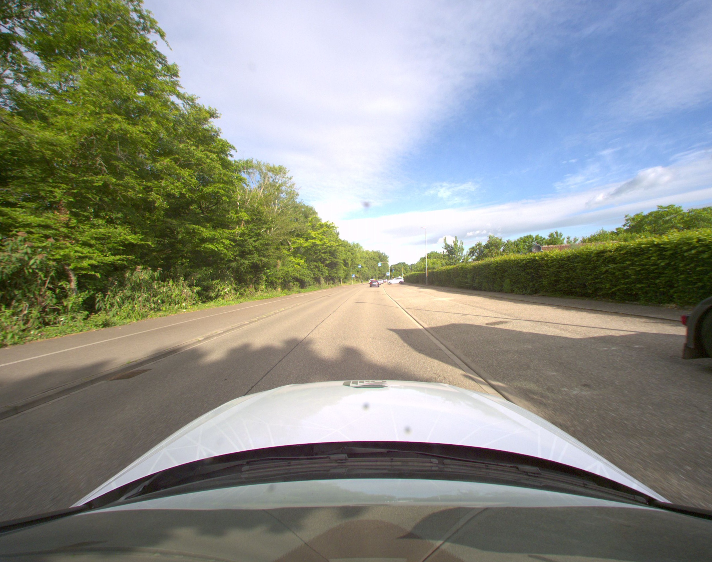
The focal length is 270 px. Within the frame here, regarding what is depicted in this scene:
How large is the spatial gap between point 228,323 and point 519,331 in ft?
34.0

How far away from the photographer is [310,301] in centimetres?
2205

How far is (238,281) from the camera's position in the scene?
23381 mm

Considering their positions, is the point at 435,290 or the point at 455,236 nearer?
the point at 435,290

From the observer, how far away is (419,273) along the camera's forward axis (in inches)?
2014

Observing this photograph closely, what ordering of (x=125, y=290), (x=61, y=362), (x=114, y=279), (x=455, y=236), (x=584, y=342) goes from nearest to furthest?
(x=584, y=342) < (x=61, y=362) < (x=114, y=279) < (x=125, y=290) < (x=455, y=236)

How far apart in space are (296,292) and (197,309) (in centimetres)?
1816

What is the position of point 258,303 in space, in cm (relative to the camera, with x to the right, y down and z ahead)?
(-775, 176, 2016)

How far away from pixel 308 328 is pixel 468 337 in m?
5.01

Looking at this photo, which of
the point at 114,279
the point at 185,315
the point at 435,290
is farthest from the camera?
the point at 435,290

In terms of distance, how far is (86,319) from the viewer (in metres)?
9.18

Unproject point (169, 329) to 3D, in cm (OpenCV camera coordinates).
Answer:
(-682, 179, 951)

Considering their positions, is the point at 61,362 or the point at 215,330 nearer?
the point at 61,362

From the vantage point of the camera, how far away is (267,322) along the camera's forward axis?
11.5m

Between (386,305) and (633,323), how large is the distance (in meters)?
10.4

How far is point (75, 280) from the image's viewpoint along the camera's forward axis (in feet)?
36.5

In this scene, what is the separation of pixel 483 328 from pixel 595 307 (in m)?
4.38

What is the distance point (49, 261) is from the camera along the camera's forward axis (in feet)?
27.5

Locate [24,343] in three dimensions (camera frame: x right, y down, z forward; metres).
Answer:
(-9.16, 1.71, 7.24)

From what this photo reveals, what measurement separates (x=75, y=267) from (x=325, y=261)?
4706cm

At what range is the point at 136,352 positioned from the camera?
261 inches

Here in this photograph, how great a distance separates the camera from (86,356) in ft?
20.8

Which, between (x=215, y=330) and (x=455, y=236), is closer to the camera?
(x=215, y=330)
